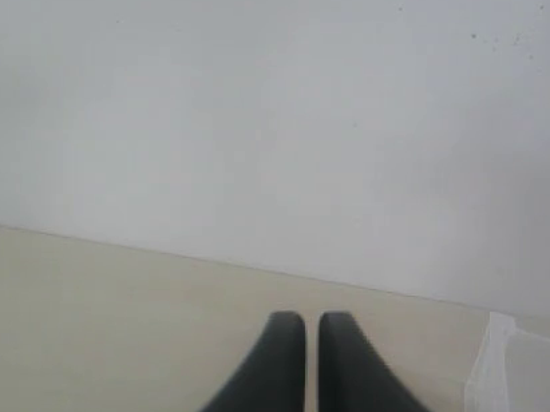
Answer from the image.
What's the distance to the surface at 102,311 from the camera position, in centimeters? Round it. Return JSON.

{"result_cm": 56}

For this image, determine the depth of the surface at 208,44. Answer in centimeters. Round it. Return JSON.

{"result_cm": 53}

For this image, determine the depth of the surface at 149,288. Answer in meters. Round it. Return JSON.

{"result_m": 0.60}

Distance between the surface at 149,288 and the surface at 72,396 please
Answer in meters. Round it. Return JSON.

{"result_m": 0.15}

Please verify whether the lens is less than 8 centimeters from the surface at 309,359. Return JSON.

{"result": false}

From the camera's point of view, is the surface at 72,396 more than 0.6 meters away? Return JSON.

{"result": false}

